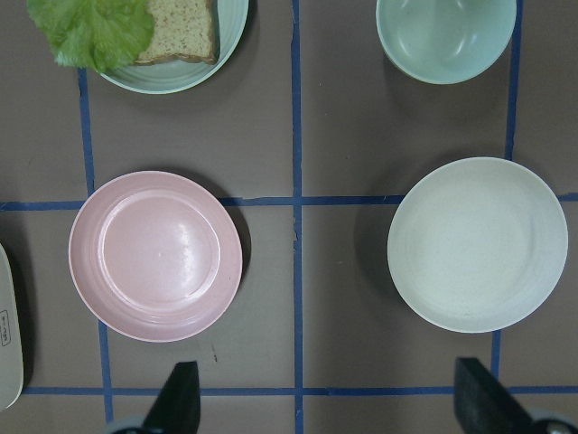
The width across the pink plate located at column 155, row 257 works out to 20.1 centimetres.
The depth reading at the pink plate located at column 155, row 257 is 50.1 centimetres.
